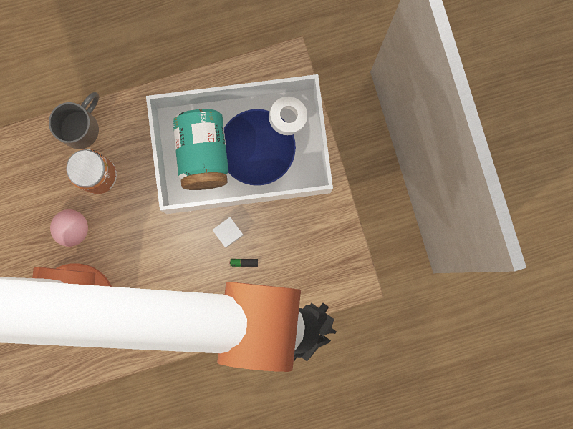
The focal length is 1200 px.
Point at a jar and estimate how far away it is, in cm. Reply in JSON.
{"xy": [91, 171], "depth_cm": 203.7}
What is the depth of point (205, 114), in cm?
206.4
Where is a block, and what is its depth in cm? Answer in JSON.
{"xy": [228, 232], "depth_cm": 213.4}
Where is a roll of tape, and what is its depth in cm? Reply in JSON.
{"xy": [291, 106], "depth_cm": 212.0}
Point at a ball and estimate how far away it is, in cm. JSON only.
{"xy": [69, 227], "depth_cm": 210.7}
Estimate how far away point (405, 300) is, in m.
2.936
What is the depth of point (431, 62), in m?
2.071
